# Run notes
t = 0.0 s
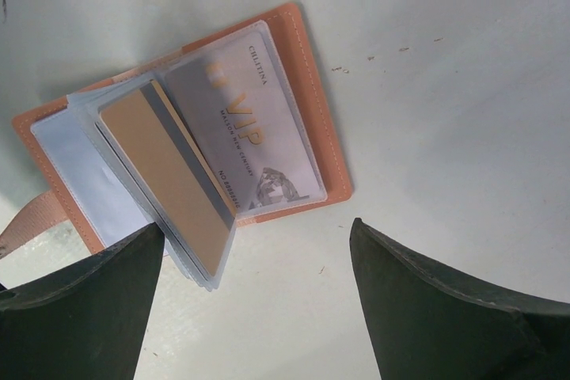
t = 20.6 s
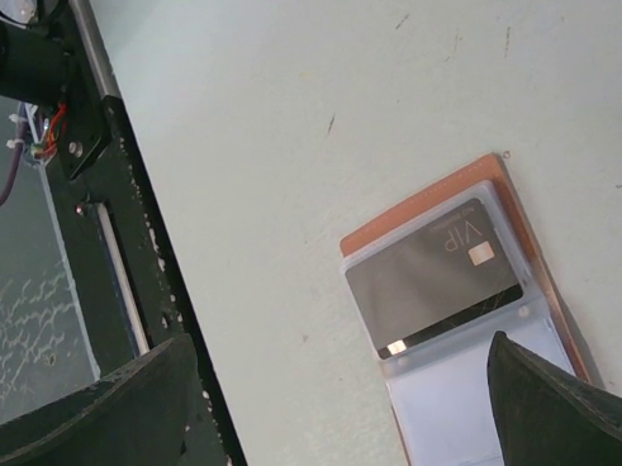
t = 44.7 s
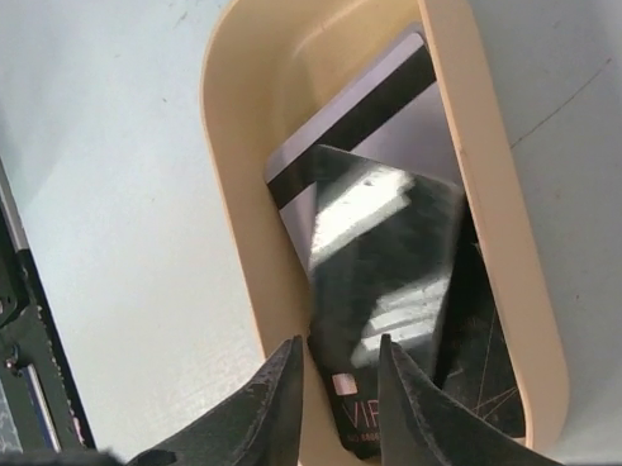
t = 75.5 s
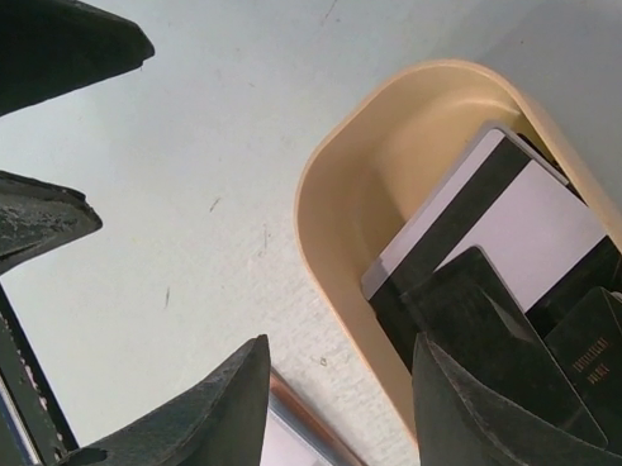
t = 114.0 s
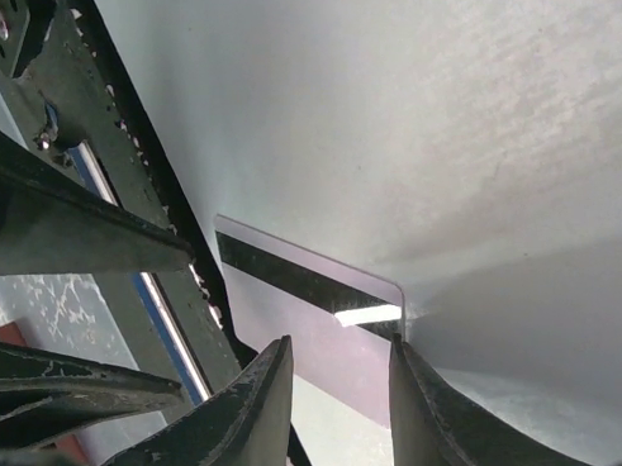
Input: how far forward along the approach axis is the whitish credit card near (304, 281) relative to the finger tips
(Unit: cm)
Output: In the pointing direction, the distance still to close between the jaws and the whitish credit card near (304, 281) is 2.8cm.
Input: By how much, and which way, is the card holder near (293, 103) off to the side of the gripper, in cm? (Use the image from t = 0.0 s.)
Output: The side-to-side move that centers the gripper on the card holder near (293, 103) is 1.9cm to the right.
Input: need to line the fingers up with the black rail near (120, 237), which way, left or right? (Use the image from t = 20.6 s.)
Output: To reach the black rail near (120, 237), the hand has to go left.
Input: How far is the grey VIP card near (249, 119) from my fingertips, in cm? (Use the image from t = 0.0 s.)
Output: The gap from the gripper tips to the grey VIP card near (249, 119) is around 5.8cm.
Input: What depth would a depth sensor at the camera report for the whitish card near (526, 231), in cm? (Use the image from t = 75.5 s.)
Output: The distance from the camera to the whitish card near (526, 231) comes out to 19.2cm.
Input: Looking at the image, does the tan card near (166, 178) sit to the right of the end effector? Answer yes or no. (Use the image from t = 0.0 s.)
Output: No.
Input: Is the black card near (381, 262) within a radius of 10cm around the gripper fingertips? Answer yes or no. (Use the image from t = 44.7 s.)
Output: Yes.
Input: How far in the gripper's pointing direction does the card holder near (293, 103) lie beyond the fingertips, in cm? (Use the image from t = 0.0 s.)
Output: Only counting the approach direction, the card holder near (293, 103) is forward of the fingertip plane by 6.1cm.
